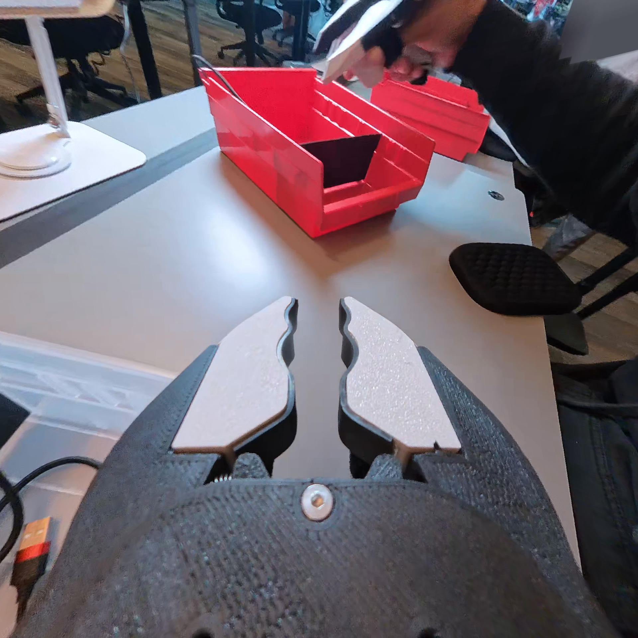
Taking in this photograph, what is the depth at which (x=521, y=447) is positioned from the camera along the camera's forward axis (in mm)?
247

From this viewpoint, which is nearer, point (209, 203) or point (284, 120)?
point (209, 203)

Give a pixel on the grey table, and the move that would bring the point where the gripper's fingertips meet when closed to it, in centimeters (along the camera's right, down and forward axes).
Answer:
[172, 259], offset (-16.5, -5.9, 15.8)

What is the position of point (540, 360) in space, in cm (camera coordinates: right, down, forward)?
(25.9, 4.8, 31.3)

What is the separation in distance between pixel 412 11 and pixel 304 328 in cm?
34.7

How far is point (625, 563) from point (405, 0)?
1.696 feet

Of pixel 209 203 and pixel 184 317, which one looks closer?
pixel 184 317

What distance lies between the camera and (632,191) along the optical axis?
1.010 feet

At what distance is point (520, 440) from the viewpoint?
25.1cm

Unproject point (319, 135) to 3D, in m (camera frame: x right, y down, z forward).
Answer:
(0.001, -0.354, 0.515)

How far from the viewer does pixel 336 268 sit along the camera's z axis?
0.34 metres

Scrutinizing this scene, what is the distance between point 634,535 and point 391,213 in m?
0.43

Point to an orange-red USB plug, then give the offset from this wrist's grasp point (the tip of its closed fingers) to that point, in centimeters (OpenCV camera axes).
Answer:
[33,549], offset (-16.1, 13.9, 0.6)

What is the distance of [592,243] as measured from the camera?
6.789 ft

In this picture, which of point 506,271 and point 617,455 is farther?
point 506,271

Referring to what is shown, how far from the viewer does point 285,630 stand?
3.7 cm

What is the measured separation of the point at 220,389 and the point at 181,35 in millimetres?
4978

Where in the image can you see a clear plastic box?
(52, 376)

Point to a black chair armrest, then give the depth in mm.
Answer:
(511, 276), 367 mm

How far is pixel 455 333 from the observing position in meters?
0.32

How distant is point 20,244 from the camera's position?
0.907ft
